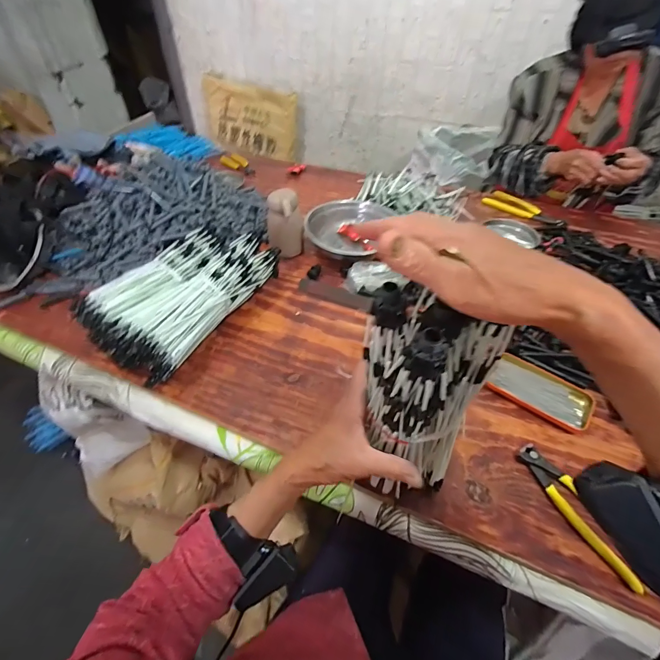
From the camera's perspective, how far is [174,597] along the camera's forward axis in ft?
1.13

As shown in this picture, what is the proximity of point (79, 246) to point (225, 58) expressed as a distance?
1.76m

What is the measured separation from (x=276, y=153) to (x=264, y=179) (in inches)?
40.90

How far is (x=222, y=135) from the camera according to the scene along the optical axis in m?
2.13

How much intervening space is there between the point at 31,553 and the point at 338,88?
2420 mm

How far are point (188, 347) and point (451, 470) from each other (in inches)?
17.34

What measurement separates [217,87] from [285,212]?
5.701 feet

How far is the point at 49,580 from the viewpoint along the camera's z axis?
1326 mm

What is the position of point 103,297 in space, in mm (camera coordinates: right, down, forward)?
(-397, -58, 600)

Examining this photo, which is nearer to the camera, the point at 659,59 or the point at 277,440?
the point at 277,440

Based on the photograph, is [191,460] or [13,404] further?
[13,404]

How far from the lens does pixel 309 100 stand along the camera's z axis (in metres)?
1.90

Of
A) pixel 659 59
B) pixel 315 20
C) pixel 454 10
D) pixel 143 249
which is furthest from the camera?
pixel 315 20

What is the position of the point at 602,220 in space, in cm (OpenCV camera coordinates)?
(72.3, -29.8, 99.6)

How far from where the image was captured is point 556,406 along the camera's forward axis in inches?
23.68

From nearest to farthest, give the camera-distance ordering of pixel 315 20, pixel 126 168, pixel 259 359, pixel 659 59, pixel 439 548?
pixel 439 548 < pixel 259 359 < pixel 126 168 < pixel 659 59 < pixel 315 20

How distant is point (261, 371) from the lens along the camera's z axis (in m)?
0.62

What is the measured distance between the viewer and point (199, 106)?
6.973 feet

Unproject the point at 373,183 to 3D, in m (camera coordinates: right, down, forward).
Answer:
(0.124, -0.445, 1.067)

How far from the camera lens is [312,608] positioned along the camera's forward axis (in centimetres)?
55.7

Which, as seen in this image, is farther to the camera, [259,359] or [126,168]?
[126,168]

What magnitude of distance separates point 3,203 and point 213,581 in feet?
3.14

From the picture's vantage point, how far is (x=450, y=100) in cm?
172.9
